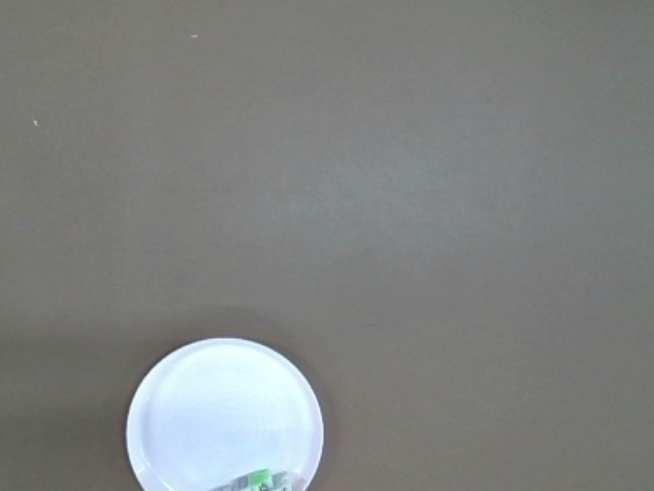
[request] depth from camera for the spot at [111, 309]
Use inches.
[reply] 23.6 in.
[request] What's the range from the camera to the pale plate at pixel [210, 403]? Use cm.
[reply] 60.5 cm.
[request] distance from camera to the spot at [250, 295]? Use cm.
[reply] 61.3 cm.
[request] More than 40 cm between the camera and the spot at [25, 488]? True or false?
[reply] True.
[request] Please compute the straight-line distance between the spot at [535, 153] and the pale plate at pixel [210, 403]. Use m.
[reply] 0.392 m.
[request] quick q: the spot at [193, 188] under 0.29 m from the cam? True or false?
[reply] False.
